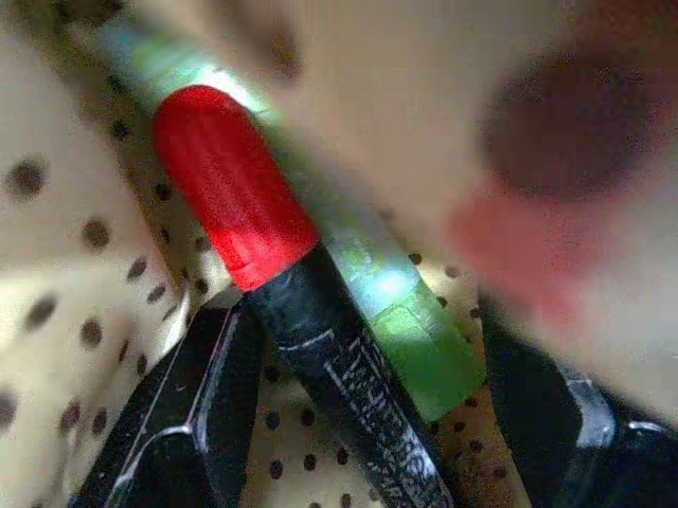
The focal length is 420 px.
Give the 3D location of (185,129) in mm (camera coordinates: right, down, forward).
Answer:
(-25, -21, 69)

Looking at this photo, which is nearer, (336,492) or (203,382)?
(203,382)

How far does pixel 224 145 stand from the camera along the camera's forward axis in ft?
0.233

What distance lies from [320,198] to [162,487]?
6.0 centimetres

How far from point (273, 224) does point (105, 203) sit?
0.094 ft

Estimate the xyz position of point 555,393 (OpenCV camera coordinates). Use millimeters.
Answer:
(34, 22, 64)

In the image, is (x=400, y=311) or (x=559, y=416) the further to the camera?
(x=400, y=311)

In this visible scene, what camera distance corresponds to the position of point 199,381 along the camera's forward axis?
66 millimetres

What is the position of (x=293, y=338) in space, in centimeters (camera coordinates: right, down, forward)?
(-0.7, 1.5, 7.6)

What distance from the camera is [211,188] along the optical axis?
0.071m

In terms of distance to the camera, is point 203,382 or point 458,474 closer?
point 203,382

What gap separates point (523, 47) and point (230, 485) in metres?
0.074

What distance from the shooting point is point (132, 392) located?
69 millimetres

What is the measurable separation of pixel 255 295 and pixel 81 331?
0.093ft

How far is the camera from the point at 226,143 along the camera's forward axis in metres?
0.071

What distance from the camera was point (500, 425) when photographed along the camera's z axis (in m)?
0.086

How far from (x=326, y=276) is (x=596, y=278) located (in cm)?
4.4

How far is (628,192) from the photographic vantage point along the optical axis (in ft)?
0.186

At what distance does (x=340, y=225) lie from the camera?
3.70 inches

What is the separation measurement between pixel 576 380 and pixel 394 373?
0.117 ft

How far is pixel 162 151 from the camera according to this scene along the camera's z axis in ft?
0.236
